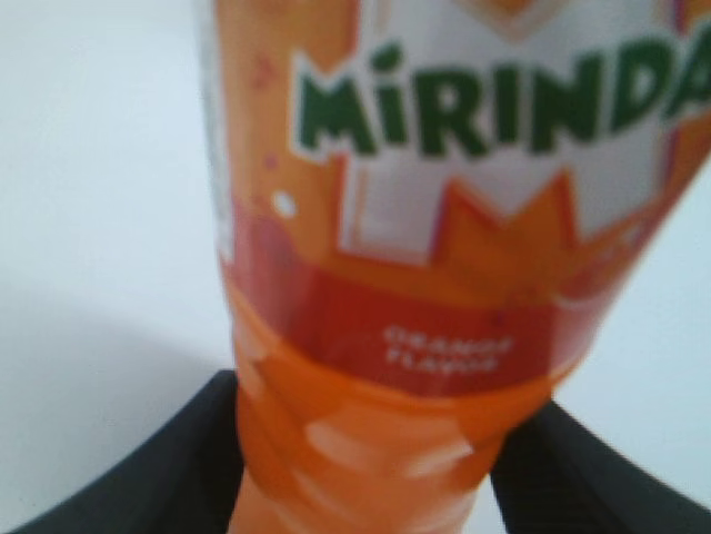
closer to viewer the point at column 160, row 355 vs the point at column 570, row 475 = point at column 570, row 475
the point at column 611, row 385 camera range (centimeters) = 18.8
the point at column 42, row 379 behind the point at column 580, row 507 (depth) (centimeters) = 9.3
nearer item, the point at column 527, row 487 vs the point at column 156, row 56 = point at column 527, row 487
